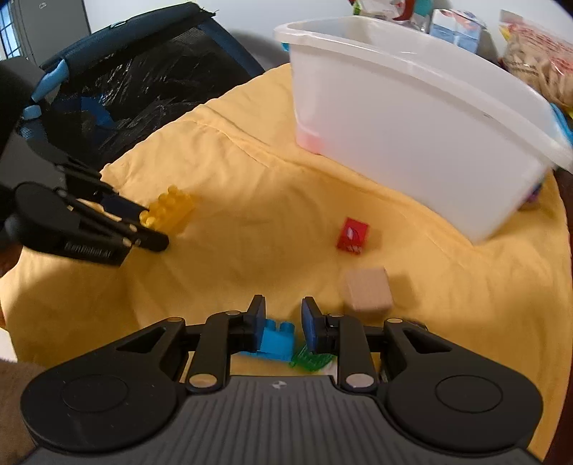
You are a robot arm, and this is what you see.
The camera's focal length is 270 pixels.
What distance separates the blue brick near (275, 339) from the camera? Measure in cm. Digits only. 15.2
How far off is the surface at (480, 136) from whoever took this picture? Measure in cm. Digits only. 14.0
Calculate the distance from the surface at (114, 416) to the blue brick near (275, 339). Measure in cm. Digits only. 12.0
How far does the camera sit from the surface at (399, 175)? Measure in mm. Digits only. 223
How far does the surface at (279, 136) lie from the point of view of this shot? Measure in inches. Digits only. 11.7
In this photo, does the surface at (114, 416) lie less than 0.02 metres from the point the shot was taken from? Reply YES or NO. NO.
